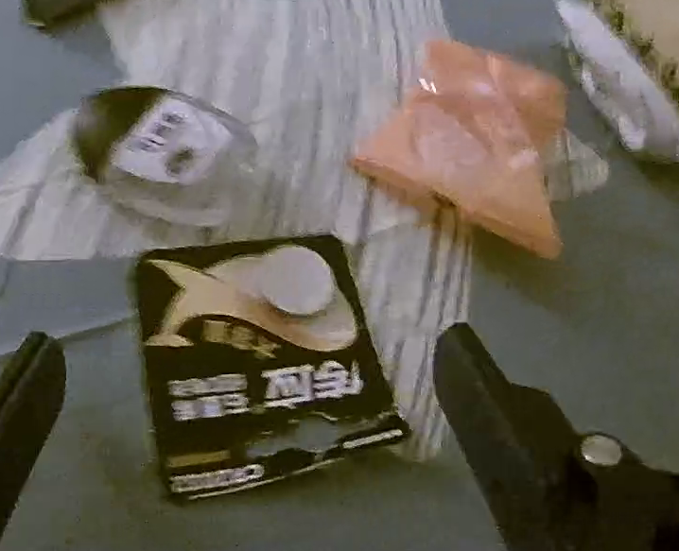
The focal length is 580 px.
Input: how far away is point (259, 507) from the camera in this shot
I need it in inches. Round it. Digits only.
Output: 5
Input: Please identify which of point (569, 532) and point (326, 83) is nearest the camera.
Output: point (569, 532)
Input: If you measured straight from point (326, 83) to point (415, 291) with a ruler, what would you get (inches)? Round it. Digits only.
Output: 3
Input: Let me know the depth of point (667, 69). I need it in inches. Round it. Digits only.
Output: 6
